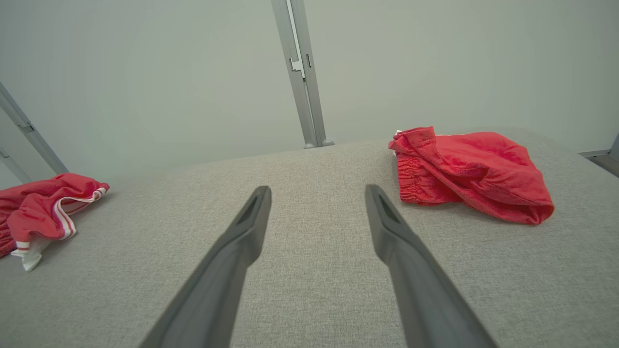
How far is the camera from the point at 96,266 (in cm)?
27.3

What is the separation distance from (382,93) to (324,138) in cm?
20.6

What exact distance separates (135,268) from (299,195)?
204 mm

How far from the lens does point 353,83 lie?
63.9cm

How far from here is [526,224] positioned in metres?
0.219

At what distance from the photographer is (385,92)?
0.646m

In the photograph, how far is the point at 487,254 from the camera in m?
0.203

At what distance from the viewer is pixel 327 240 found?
0.792ft

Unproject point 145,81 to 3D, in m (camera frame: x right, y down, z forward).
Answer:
(-0.447, -0.250, 0.635)

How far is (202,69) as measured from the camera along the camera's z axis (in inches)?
24.35

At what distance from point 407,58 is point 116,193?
0.708m

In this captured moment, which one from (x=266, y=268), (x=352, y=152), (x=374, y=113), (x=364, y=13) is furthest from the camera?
(x=374, y=113)

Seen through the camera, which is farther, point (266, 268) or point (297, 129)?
point (297, 129)

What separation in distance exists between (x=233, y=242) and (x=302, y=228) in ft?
0.614

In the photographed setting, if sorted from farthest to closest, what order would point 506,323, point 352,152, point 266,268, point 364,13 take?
point 364,13
point 352,152
point 266,268
point 506,323

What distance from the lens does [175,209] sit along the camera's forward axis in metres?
0.338

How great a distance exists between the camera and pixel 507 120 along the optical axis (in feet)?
2.162

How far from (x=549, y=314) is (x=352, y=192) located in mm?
198

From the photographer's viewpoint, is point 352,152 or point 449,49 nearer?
point 352,152

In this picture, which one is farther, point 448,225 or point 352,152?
point 352,152

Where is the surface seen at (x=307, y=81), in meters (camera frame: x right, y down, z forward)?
(-0.004, -0.245, 0.639)

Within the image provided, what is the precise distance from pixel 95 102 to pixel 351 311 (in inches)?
34.37

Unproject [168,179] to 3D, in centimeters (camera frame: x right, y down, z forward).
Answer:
(-25.7, 1.3, 42.9)
